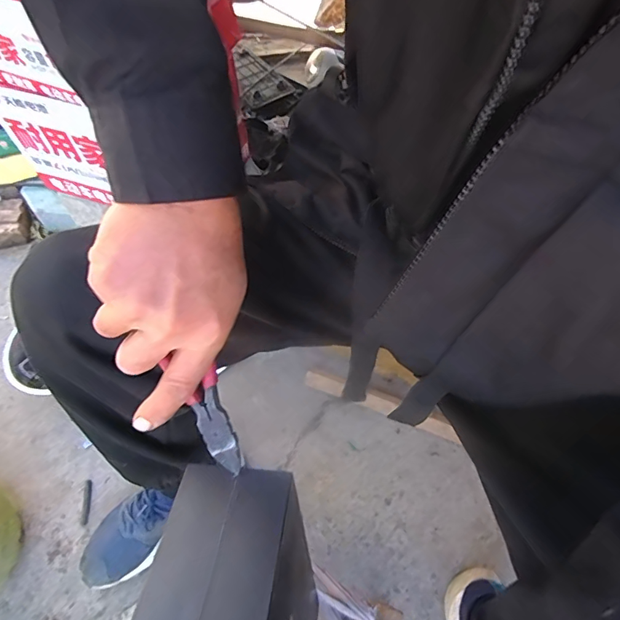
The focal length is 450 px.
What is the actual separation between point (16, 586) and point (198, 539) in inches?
25.09

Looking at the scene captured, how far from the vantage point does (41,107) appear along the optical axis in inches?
23.90

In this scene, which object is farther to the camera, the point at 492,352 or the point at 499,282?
the point at 492,352

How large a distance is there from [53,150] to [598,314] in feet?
2.468

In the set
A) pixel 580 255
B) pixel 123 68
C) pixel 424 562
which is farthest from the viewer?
pixel 424 562

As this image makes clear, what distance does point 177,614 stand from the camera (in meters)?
0.233

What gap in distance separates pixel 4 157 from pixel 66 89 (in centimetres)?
63.5

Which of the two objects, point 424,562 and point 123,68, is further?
point 424,562

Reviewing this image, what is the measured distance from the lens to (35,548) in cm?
70.6

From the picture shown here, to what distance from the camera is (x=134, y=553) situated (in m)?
0.640

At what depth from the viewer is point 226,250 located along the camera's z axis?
0.847ft

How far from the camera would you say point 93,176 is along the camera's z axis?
2.296 feet

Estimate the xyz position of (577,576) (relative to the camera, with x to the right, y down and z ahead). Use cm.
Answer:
(12.8, 12.7, 21.3)

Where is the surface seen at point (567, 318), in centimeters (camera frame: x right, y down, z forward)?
(11.2, 0.4, 19.5)

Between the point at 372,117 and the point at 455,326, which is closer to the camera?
the point at 455,326

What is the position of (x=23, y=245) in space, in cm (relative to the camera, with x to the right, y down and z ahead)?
(-64.3, -14.4, 100.2)

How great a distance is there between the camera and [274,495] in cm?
27.9

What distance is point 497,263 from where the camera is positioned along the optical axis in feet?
0.681

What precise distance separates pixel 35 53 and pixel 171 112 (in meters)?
0.445

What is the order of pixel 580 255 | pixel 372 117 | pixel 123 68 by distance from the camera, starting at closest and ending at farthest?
pixel 580 255 < pixel 123 68 < pixel 372 117

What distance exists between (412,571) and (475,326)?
591mm

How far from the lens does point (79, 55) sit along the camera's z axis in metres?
0.214
